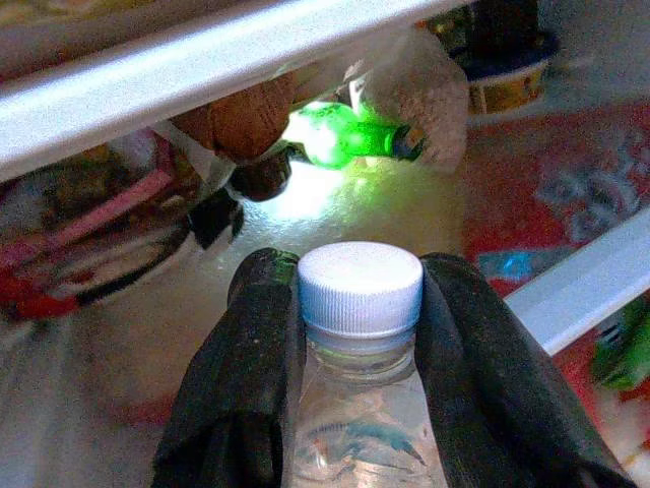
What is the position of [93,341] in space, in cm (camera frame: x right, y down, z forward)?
(-17.9, 7.6, 31.4)

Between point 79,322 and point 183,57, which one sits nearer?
point 183,57

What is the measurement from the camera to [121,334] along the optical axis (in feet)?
1.06

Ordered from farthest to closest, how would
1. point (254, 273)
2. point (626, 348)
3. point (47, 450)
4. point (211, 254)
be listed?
point (211, 254) → point (626, 348) → point (47, 450) → point (254, 273)

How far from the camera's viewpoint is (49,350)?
0.29 metres

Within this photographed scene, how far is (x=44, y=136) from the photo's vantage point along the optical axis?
3.42 inches

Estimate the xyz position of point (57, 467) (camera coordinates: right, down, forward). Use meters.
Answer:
(-0.139, 0.116, 0.211)

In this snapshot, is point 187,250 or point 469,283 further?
point 187,250

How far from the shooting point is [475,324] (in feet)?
0.22

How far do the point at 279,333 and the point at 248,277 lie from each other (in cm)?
2.0

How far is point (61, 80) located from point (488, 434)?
0.10 meters

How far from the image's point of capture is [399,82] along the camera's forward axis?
34.1 centimetres

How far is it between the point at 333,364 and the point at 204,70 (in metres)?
0.07

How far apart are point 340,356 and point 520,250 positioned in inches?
11.34

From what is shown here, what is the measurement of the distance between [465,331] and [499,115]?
370 mm

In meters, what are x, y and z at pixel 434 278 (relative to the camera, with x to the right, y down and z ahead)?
(0.021, 0.007, 0.081)

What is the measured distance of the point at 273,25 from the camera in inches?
3.72

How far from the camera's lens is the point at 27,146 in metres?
0.09

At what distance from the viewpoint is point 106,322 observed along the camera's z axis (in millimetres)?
325

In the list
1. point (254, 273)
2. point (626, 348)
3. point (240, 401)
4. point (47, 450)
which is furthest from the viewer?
point (626, 348)

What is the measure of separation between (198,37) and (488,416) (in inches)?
3.65

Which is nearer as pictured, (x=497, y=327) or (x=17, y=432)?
(x=497, y=327)

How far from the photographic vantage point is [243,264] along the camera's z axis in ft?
0.30
